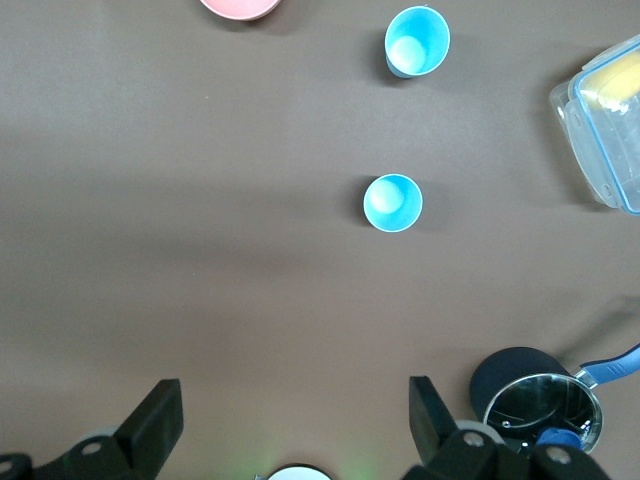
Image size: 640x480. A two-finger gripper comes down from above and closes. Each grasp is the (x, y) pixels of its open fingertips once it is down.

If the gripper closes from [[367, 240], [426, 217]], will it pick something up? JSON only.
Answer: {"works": false, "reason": "slips"}

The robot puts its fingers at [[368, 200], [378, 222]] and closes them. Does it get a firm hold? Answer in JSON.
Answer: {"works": false, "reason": "too_narrow"}

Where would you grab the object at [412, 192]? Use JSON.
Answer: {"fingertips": [[367, 224], [423, 192]]}

